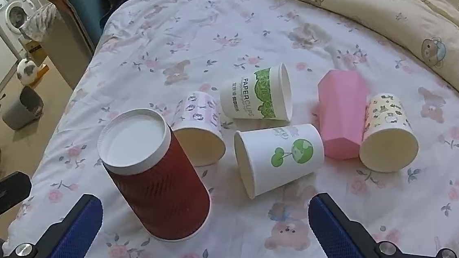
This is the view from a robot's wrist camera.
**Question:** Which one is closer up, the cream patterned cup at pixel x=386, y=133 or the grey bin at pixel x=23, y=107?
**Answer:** cream patterned cup

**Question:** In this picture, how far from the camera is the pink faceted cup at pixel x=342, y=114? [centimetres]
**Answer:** 24.8

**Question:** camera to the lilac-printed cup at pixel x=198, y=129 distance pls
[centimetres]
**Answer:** 26.3

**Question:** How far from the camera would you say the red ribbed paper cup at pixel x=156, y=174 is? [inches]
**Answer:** 7.0

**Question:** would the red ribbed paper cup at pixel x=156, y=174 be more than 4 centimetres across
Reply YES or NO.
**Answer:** YES

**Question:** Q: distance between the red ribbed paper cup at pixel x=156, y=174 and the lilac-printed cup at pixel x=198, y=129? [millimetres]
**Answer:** 94

